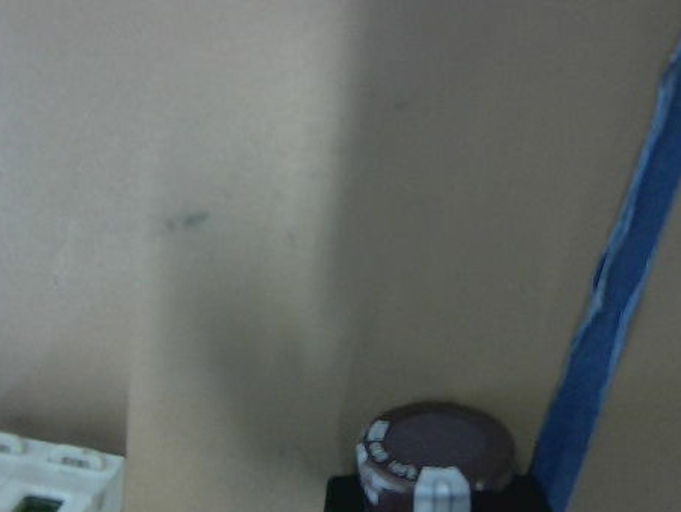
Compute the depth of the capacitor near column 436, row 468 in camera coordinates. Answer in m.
Around 0.132 m
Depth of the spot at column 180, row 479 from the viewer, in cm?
Around 16.5 cm
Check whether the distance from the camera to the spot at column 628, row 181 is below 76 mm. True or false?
False
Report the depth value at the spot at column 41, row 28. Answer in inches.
Around 5.3 in
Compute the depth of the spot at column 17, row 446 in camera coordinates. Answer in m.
Around 0.158 m
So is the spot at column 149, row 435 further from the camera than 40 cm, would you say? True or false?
False
